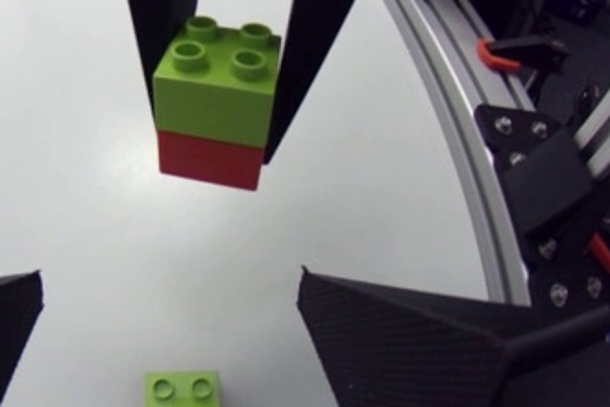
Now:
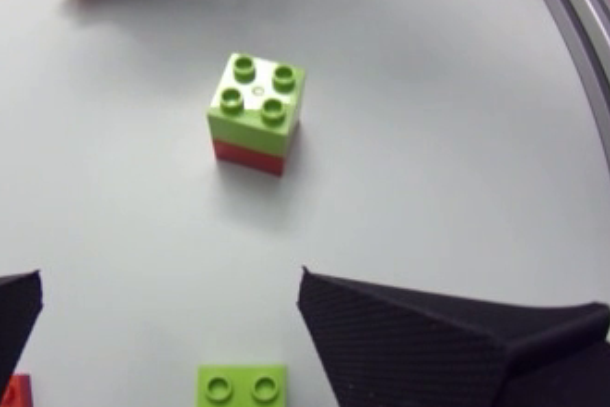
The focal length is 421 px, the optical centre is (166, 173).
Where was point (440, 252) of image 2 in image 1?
hidden
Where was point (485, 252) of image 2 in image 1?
hidden
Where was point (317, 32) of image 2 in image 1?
hidden
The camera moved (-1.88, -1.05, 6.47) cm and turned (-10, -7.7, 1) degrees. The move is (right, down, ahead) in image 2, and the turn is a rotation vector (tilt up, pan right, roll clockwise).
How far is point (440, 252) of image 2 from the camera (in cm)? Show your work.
Match in image 1: hidden, so can't triangulate
Depth by eye ≈ 15.0 cm
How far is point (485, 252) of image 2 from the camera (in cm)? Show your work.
Match in image 1: hidden, so can't triangulate
Depth by eye ≈ 14.4 cm
